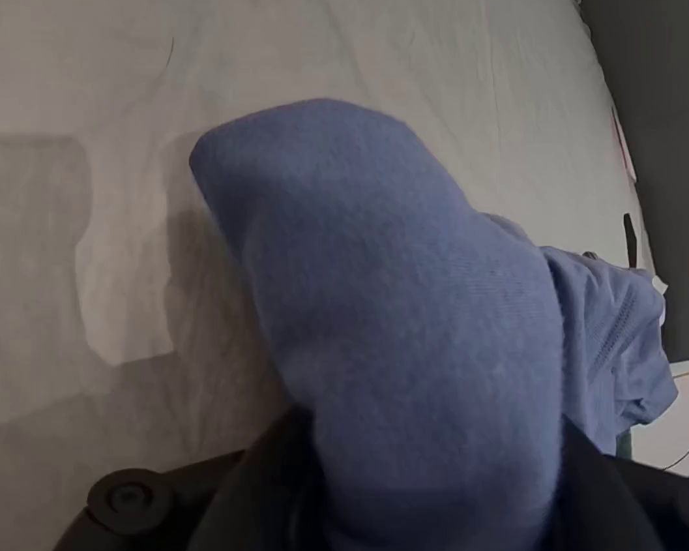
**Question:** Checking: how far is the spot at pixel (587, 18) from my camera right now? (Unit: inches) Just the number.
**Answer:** 38.1

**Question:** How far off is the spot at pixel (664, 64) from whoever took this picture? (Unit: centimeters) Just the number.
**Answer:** 74.7

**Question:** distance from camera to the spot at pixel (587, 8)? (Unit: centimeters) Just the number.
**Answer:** 96.3

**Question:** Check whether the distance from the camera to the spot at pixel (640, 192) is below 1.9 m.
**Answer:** Yes.

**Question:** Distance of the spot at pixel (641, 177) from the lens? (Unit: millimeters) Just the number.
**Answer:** 840

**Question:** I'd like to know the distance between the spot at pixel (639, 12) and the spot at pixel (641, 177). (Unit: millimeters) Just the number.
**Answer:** 690

